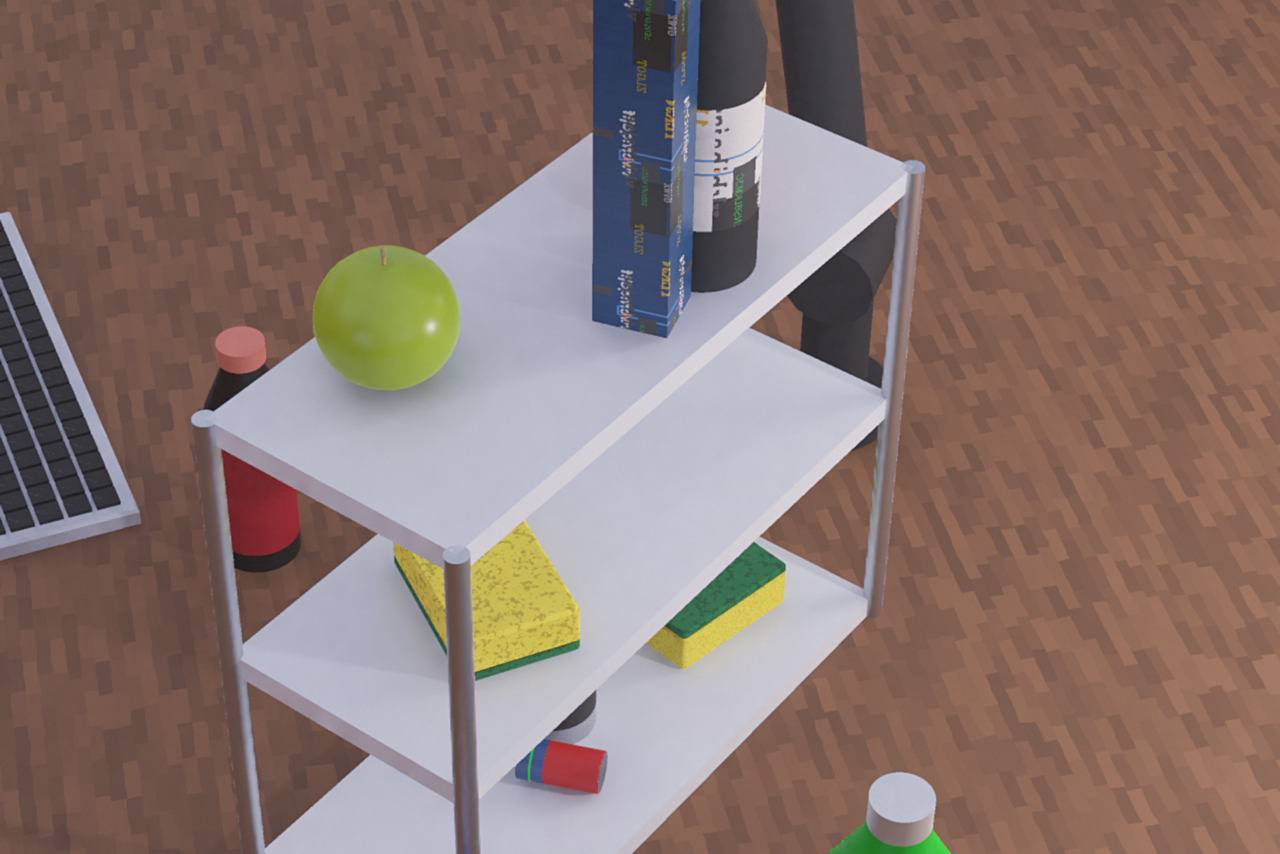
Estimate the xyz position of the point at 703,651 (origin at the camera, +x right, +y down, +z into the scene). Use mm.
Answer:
(39, 138, 1738)

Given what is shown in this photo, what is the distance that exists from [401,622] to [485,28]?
2.945 ft

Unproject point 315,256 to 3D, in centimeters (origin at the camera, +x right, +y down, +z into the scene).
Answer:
(-23.9, -12.6, 207.5)

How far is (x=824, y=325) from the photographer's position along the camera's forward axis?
186.3 cm

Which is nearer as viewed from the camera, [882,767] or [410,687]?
[410,687]

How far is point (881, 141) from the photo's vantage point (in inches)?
86.55

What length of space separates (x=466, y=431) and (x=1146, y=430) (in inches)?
27.32

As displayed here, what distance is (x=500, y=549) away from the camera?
5.016 feet

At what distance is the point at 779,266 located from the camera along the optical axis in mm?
1503

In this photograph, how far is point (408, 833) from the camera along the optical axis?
1631 millimetres

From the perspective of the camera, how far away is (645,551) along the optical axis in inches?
61.96

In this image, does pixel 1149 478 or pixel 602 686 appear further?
pixel 1149 478

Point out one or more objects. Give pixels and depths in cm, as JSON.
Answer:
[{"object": "battery", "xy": [564, 766], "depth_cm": 164.2}]

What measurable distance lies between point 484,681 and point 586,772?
6.59 inches

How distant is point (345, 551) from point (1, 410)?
0.269m

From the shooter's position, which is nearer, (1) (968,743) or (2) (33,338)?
(1) (968,743)

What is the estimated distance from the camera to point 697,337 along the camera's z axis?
4.775 feet

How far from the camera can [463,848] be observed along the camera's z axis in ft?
4.770
